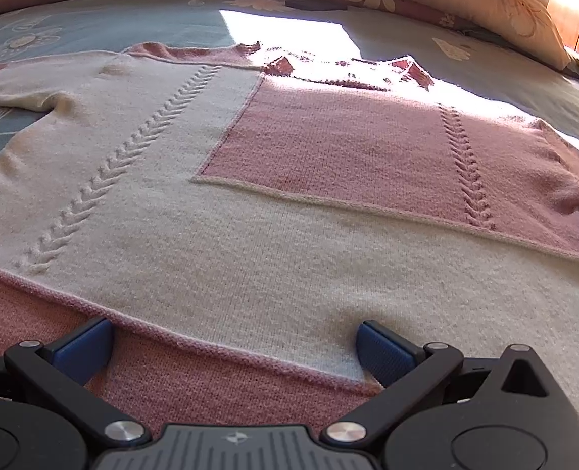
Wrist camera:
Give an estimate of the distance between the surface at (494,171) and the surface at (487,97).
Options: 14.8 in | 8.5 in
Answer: 8.5 in
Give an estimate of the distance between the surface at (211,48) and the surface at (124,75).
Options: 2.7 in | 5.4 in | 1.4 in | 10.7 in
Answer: 5.4 in
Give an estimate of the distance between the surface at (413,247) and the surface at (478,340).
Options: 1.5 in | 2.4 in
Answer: 2.4 in
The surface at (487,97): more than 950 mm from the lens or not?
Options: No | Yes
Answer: No
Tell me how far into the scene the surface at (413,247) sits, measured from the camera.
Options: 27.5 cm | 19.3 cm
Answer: 19.3 cm
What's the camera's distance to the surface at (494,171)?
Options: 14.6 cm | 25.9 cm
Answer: 25.9 cm
